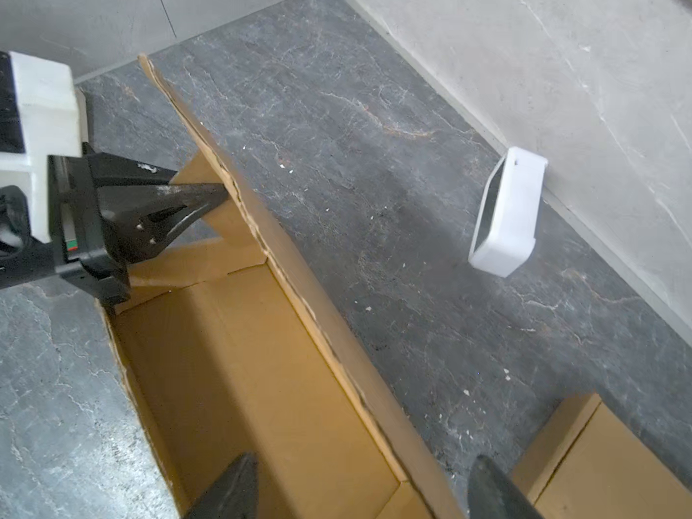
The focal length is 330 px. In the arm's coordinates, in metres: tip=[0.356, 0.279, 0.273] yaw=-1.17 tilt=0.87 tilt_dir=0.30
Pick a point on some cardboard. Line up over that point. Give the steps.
Cardboard: at (249, 371)
Where the gripper would land: (330, 442)
Error right in the image ≈ -0.084 m
Error up in the image ≈ 0.062 m
Image right, in the arm's axes = (cos(yaw), sin(yaw)) = (cos(-1.17), sin(-1.17)) = (0.390, -0.921)
Image up, in the arm's axes = (-sin(yaw), cos(yaw)) = (0.921, 0.390)
Move = error right × image right + error up × image up = -0.084 × (0.390, -0.921) + 0.062 × (0.921, 0.390) = (0.024, 0.102) m
Goal = tip + move = (0.356, 0.279) + (0.024, 0.102) = (0.380, 0.381) m
Length of the move = √(0.024² + 0.102²) = 0.105 m
Lined up before the move (within 0.02 m)? 0.105 ≥ 0.02, so no
